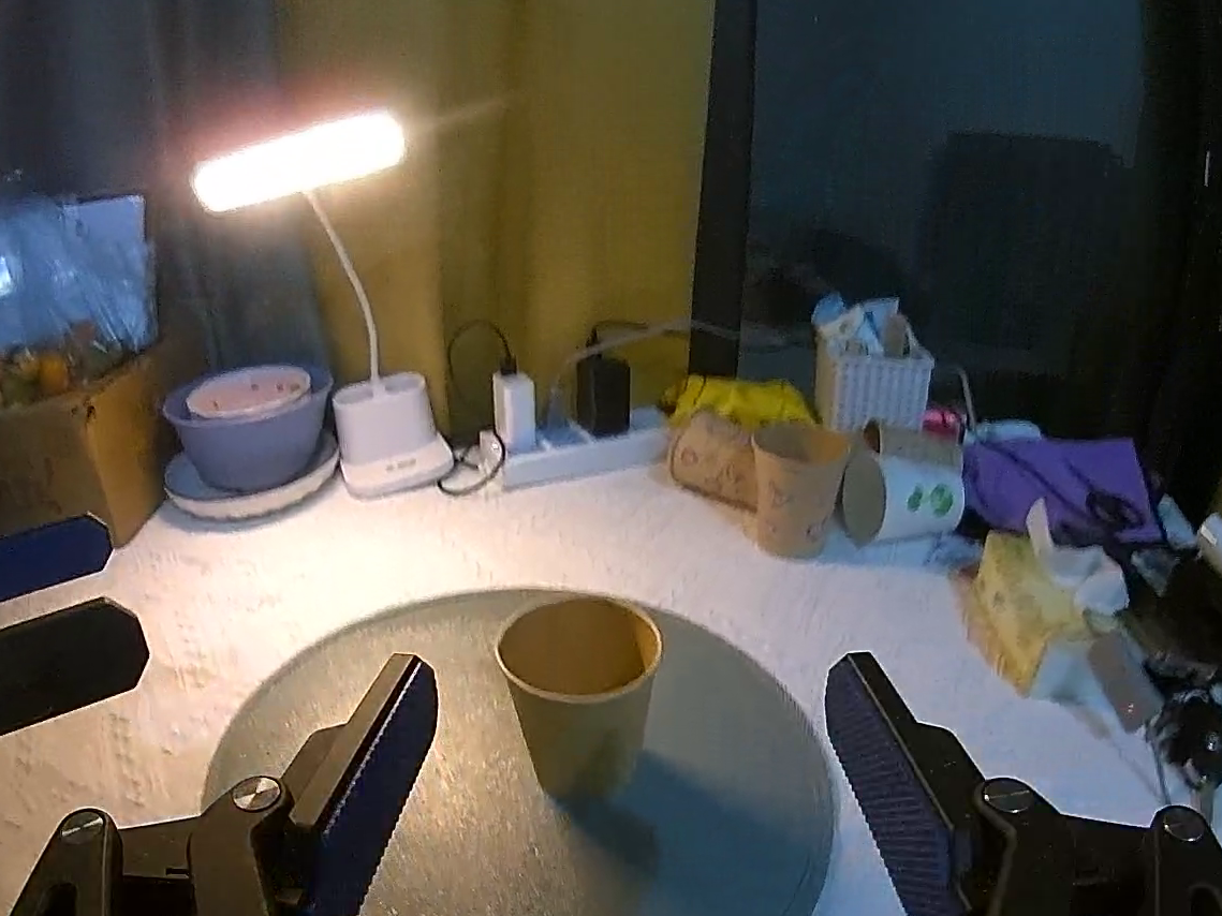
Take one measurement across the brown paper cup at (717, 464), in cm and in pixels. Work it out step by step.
Real size ~ 6.4 cm
Edge pixels: (706, 494), (733, 421)
Apparent size = sqrt((733 - 706)**2 + (494 - 421)**2) = 78 px
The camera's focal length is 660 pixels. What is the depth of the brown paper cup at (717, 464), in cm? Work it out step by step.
Depth = focal length * real size / apparent size = 660 * 6.4 / 78 = 54.2 cm
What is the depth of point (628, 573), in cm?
46.4
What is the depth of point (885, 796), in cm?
8.6
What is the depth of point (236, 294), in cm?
55.9
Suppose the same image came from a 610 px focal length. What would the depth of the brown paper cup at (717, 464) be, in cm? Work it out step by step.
Depth = focal length * real size / apparent size = 610 * 6.4 / 78 = 50.1 cm
